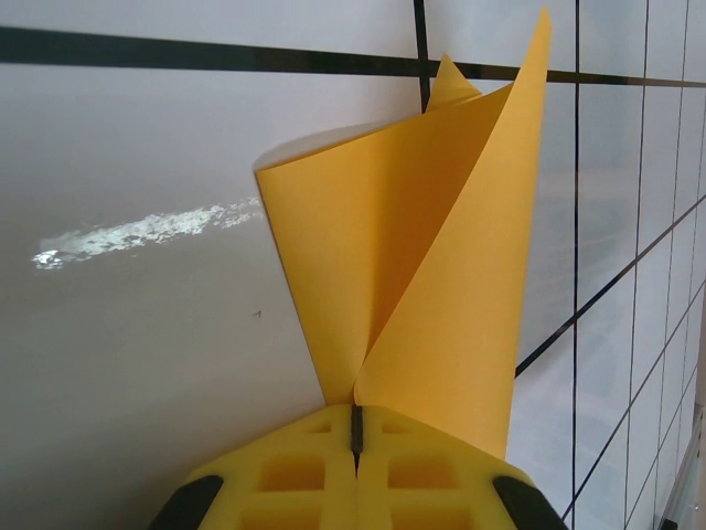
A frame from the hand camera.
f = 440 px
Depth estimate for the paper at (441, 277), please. 10.8 cm
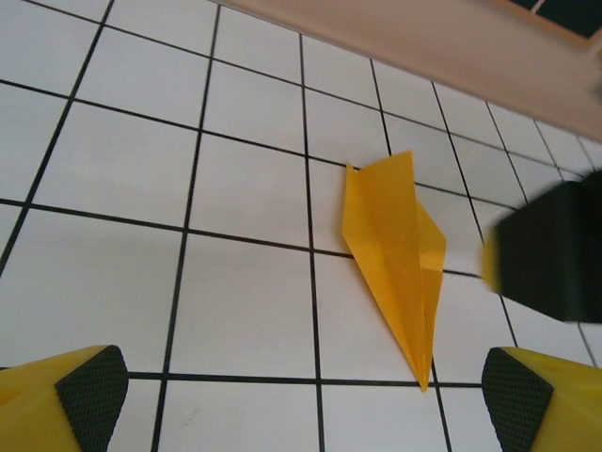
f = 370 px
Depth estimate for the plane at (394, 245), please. 31.4 cm
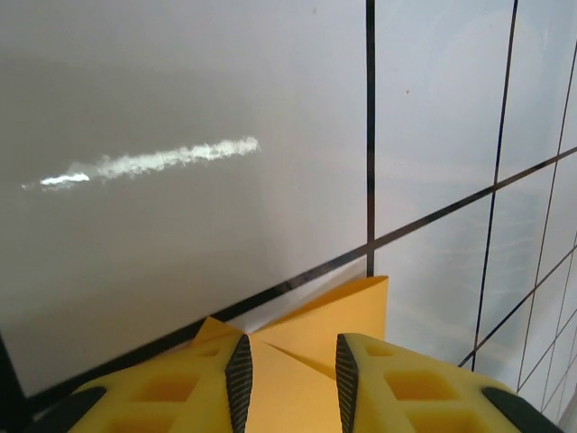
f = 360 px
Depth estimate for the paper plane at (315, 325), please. 10.8 cm
